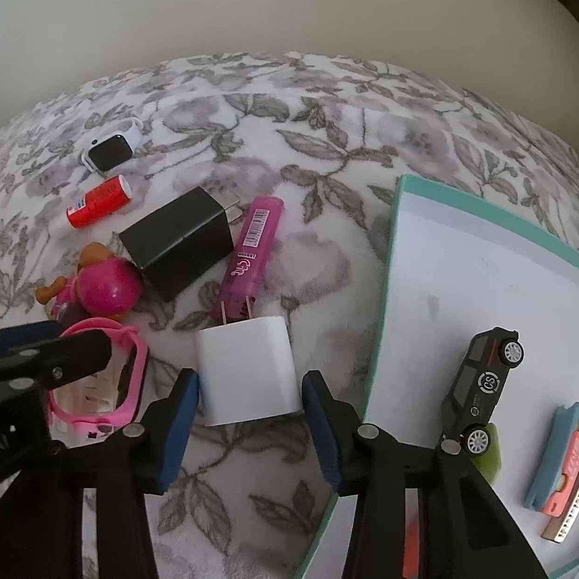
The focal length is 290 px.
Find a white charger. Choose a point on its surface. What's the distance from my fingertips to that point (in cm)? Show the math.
Where the fingertips would meet: pixel (249, 379), depth ≈ 12.9 cm
White charger: pixel (246, 362), depth ≈ 11.5 cm
Ahead = object depth - fingertip depth = 11.5 - 12.9 = -1.4 cm
Right of the fingertips ≈ -0.1 cm
Down from the fingertips ≈ -1.1 cm
Distance = sqrt(ahead^2 + right^2 + down^2) = sqrt((-1.4)^2 + (-0.1)^2 + (-1.1)^2) = 1.8 cm
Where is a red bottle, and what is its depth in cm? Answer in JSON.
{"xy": [113, 193], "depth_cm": 18.6}
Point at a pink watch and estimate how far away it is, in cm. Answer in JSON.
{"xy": [97, 423], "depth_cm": 10.7}
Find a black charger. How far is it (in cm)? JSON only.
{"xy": [181, 240], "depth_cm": 13.2}
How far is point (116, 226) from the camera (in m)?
0.194
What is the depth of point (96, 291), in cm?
13.5
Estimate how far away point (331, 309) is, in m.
0.146
